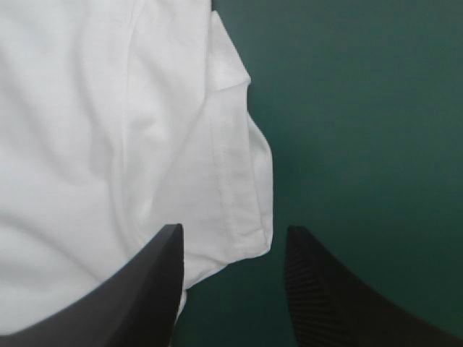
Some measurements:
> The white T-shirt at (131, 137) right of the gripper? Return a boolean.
False
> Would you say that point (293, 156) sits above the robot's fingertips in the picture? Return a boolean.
True
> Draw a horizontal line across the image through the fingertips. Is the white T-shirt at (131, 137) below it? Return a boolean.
False
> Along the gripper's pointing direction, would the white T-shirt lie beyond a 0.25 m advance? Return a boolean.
False
